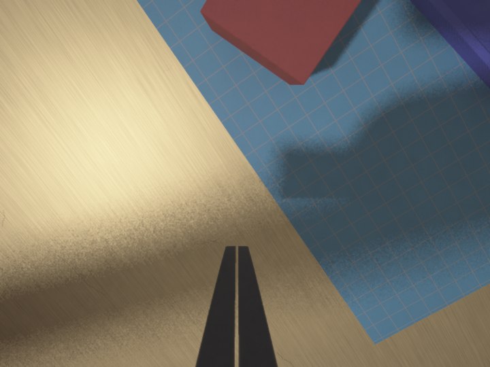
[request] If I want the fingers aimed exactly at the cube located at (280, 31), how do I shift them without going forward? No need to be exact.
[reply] Right: 17 mm, then up: 83 mm.
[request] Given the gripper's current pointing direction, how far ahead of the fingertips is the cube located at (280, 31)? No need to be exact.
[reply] 13 mm.
